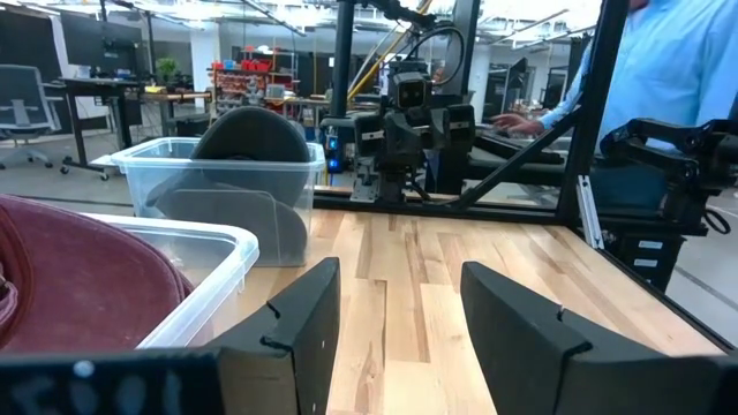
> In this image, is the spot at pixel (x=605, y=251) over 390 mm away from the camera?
Yes
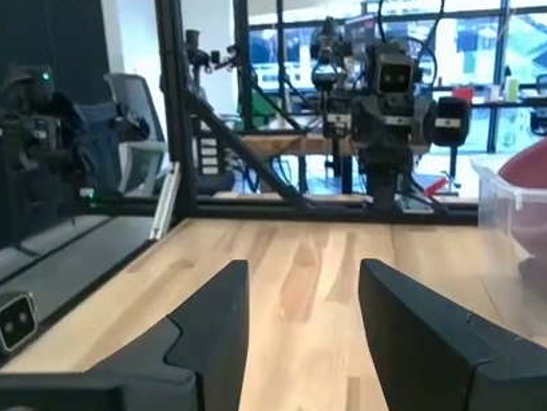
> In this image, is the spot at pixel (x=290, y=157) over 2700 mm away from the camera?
No
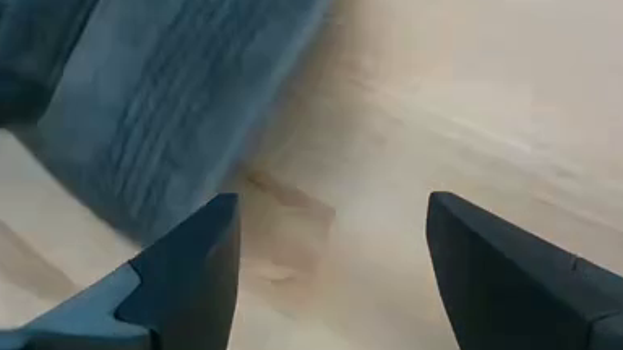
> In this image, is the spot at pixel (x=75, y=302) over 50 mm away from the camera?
Yes
